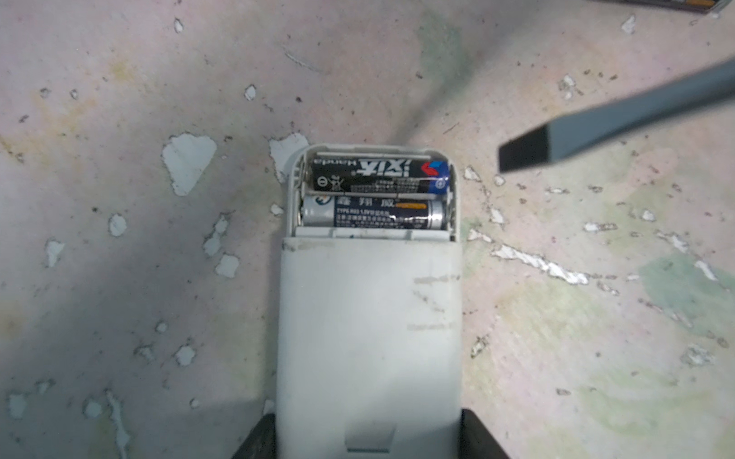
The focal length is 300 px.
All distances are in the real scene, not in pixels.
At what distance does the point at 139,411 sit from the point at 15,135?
10.2cm

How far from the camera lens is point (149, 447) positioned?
9.5 cm

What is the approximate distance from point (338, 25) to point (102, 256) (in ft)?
0.369

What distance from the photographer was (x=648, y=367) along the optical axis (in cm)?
9.9

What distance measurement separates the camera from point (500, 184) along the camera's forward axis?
4.19 inches

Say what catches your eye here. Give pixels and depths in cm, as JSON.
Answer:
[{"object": "white remote control", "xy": [368, 328], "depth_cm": 8.4}]

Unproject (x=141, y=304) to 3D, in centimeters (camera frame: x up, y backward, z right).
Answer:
(-2.4, -10.2, -7.7)

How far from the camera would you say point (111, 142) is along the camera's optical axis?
0.109 metres

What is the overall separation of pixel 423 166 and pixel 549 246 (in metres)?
0.051

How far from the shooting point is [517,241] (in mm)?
104

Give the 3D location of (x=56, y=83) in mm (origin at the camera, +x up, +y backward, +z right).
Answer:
(49, -112, -112)

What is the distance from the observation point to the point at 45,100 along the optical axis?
4.37 inches

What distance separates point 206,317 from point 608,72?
0.530 feet

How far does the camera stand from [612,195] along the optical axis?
10.6 cm

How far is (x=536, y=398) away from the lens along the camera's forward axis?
0.320 ft
